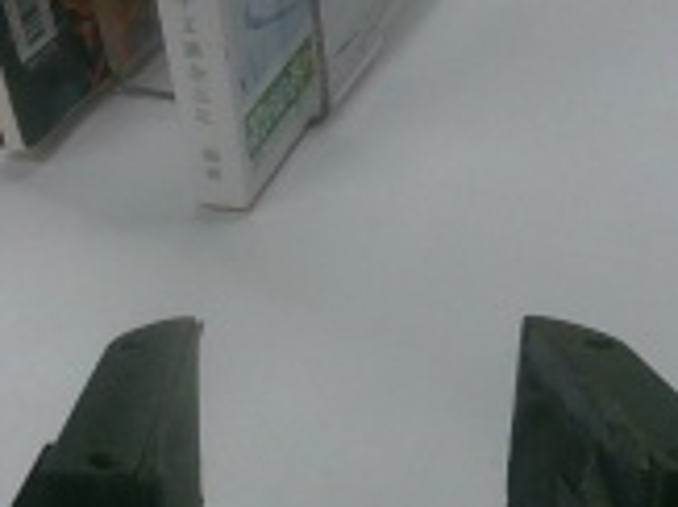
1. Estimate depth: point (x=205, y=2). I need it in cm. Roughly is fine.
22
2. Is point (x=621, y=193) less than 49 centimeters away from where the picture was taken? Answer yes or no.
Yes.
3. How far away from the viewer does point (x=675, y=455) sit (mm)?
74
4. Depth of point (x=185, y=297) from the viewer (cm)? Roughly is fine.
24
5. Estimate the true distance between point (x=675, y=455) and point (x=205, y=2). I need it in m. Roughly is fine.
0.17
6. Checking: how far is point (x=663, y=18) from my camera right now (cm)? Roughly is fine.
32
